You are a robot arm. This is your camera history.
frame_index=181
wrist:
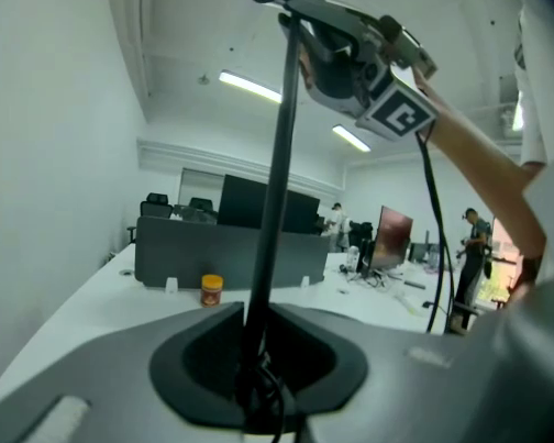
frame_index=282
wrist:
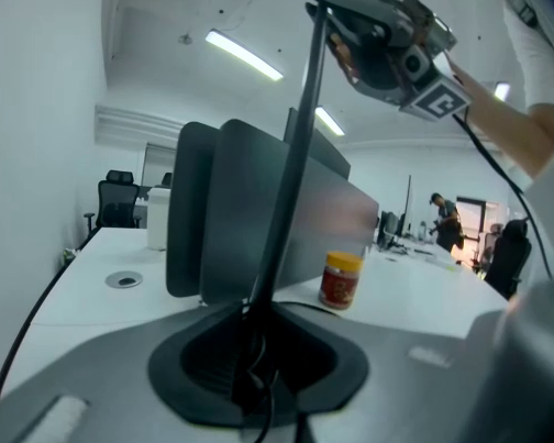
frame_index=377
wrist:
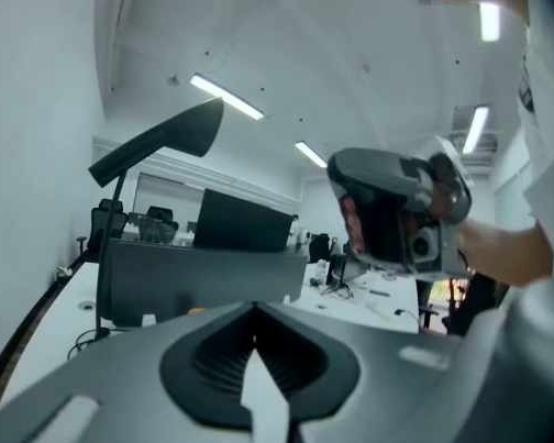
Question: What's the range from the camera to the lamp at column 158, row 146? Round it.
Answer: 25 cm.

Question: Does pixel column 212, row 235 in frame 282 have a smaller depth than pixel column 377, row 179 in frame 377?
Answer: No.

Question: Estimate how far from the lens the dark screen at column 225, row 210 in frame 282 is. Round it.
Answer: 19 cm.

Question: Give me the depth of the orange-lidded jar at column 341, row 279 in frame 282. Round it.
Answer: 27 cm.

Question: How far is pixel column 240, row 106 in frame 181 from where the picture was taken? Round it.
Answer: 308 cm.

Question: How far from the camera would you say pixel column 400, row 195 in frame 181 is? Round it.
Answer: 361 cm.

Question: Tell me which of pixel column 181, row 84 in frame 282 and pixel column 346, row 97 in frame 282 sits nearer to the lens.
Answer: Pixel column 181, row 84 in frame 282.

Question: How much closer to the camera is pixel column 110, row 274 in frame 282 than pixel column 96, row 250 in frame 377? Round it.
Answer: 122 cm.

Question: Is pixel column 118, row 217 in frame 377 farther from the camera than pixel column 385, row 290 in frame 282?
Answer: Yes.

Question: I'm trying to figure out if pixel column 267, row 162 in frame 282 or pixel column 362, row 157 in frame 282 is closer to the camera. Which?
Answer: Pixel column 267, row 162 in frame 282.

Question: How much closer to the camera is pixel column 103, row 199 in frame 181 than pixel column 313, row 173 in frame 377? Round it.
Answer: 376 cm.

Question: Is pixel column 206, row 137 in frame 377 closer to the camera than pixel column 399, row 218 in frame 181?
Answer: Yes.

